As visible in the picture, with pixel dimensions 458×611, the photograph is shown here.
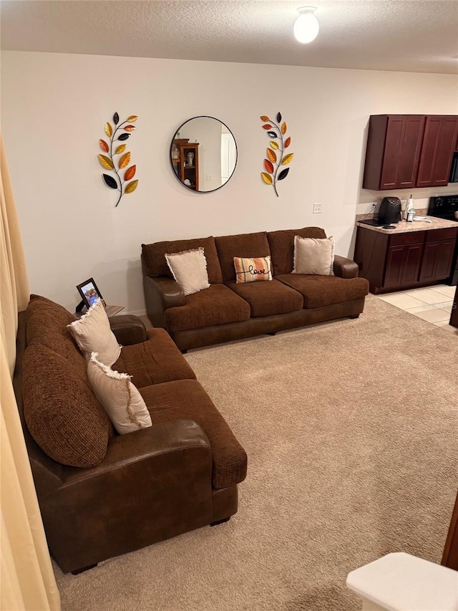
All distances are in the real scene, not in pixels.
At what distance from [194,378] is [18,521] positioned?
4.95ft

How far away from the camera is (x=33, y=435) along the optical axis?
1.68 metres

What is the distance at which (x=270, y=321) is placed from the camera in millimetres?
4145

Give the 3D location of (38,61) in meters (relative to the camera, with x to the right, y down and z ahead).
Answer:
(-1.63, -2.07, 3.62)

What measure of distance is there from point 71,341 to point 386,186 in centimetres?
423

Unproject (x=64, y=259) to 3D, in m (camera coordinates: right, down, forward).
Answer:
(-1.65, -0.46, 4.23)

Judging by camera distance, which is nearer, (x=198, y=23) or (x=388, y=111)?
(x=198, y=23)

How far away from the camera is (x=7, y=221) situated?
2432 millimetres

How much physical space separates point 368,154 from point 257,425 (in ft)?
12.6

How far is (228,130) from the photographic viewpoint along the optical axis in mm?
4461

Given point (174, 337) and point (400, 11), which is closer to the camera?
point (400, 11)

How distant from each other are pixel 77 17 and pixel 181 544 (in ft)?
10.1

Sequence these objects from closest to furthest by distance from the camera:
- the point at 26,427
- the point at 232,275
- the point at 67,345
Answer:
the point at 26,427, the point at 67,345, the point at 232,275

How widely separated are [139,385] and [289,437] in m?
1.04

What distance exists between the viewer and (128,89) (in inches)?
156

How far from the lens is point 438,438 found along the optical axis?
2.81 m

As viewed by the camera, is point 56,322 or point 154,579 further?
point 56,322

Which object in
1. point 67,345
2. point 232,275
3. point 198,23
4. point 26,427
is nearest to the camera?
point 26,427

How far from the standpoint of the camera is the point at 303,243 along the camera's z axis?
4.66 meters

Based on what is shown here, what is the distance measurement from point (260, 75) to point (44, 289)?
3121 millimetres

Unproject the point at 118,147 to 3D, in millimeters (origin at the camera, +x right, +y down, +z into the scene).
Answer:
(-1067, -1519, 4090)

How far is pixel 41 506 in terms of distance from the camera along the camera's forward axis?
176 centimetres

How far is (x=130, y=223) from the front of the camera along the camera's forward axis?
4379mm
